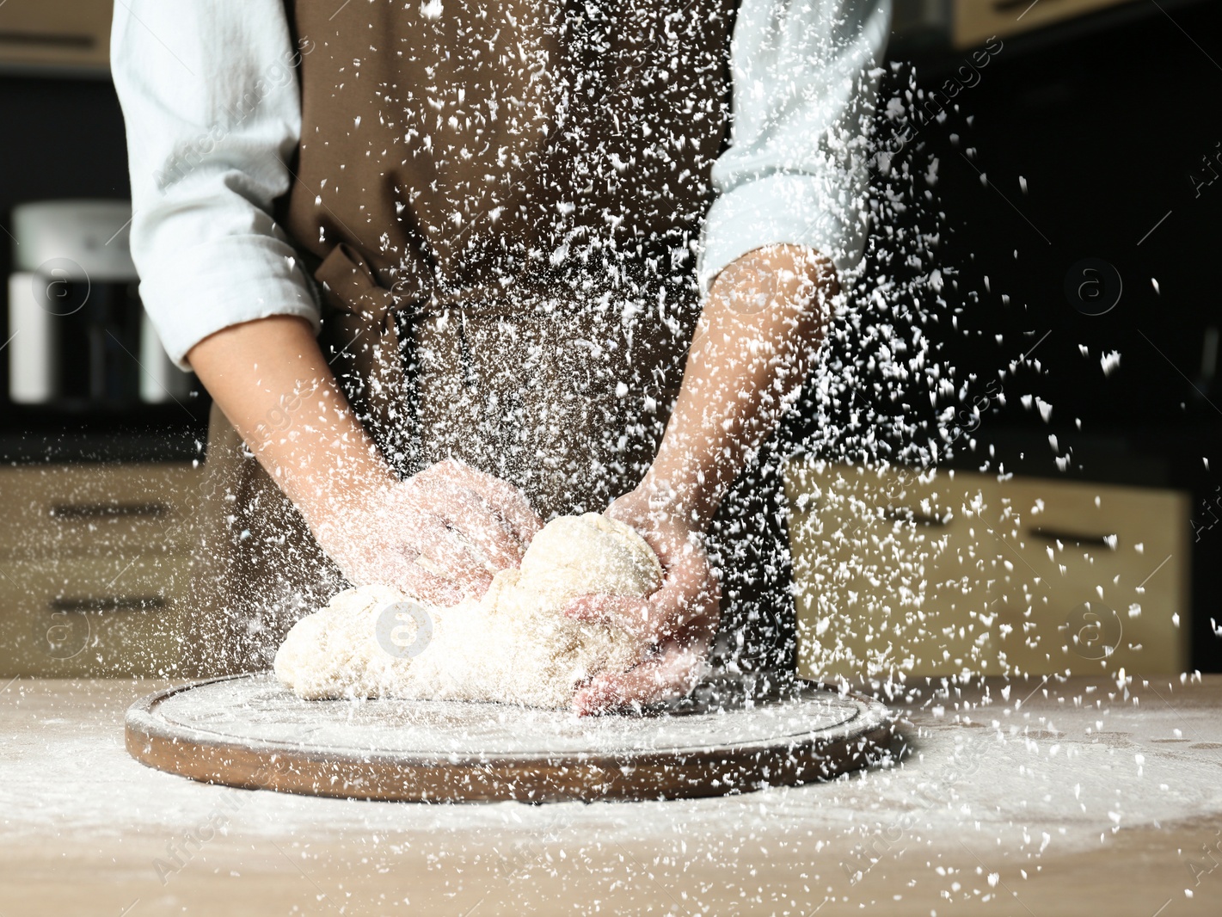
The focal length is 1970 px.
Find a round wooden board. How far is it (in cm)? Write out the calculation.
Location: (501, 745)
Endpoints: (127, 740), (887, 745)
Size in the image = √((887 − 127)² + (745 − 740)²) = 760 px
Real size ≈ 36.8 cm
Depth = focal length × real size ÷ size in the image = 1970 × 36.8 ÷ 760 = 95.4 cm
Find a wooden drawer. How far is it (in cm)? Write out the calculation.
Location: (985, 575)
Endpoints: (795, 565), (1186, 584)
Size in the image = √((1186 − 795)² + (584 − 565)²) = 391 px
Real size ≈ 39.5 cm
Depth = focal length × real size ÷ size in the image = 1970 × 39.5 ÷ 391 = 199.0 cm
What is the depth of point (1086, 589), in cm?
182.8
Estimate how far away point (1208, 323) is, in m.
2.121
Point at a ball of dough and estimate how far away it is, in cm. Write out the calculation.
Location: (481, 628)
Endpoints: (280, 678), (660, 581)
Size in the image = √((660 − 280)² + (678 − 581)²) = 392 px
Real size ≈ 21.5 cm
Depth = focal length × real size ÷ size in the image = 1970 × 21.5 ÷ 392 = 108.0 cm
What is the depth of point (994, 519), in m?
1.938
